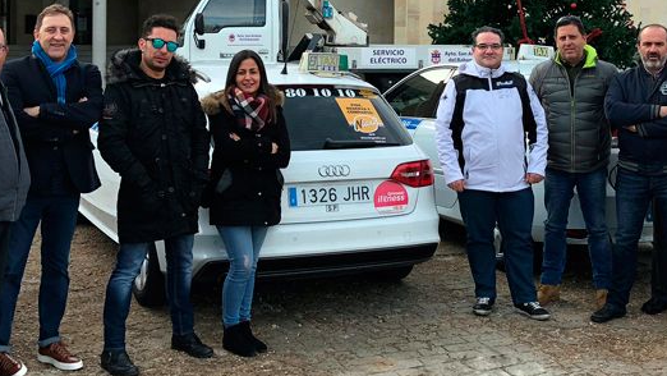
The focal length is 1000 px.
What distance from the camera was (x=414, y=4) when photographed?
25136mm

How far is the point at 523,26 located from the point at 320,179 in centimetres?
840

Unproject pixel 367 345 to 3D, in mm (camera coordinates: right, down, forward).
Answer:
(199, 926, 5858)

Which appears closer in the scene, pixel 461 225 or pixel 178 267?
pixel 178 267

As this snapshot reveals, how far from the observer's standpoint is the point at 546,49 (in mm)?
9891

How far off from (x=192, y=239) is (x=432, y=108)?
3.63 m

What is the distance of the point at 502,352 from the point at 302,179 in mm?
1537

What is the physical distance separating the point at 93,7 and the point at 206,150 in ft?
62.0

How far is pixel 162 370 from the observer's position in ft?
17.6

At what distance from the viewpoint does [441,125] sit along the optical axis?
21.1 feet

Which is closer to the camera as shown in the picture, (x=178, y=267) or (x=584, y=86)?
(x=178, y=267)

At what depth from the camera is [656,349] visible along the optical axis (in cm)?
584

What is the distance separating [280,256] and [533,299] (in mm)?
1782

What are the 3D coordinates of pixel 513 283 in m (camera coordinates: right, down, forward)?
(1.17, 0.62, 6.53)

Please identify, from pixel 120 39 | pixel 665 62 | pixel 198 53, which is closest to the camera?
pixel 665 62

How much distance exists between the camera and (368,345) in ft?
19.2

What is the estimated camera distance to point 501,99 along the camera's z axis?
6345 mm

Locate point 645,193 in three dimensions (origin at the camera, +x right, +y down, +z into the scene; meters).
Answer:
(1.95, 0.04, 6.24)

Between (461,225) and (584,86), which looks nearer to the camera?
(584,86)

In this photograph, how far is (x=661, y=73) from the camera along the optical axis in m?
6.21

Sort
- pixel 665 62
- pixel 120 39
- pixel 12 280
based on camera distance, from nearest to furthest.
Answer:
pixel 12 280 < pixel 665 62 < pixel 120 39

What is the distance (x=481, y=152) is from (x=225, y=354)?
81.1 inches

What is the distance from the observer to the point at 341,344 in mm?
5874
